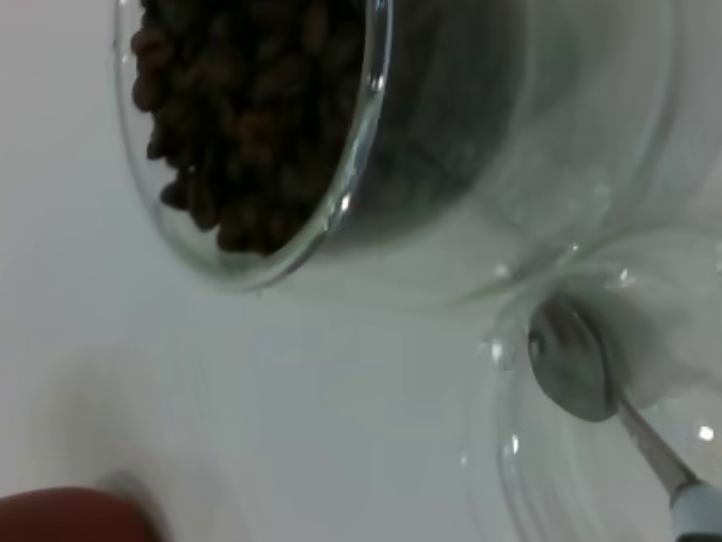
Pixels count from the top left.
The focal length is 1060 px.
Point to the metal spoon.

(574, 361)

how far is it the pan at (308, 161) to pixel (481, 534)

I can't see the pan here.

